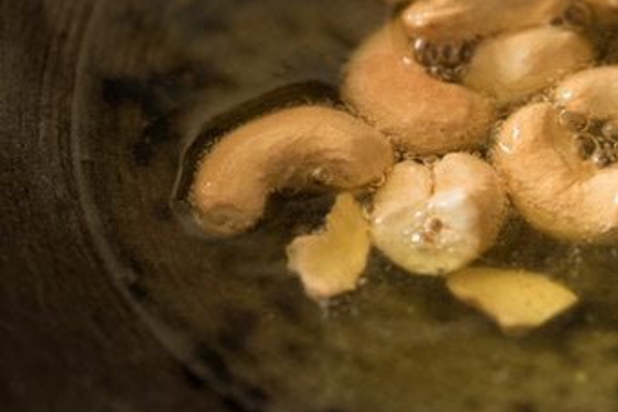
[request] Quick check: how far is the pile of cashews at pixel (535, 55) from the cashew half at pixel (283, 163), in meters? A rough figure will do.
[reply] 0.04
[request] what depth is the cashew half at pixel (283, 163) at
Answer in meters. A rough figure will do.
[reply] 0.30
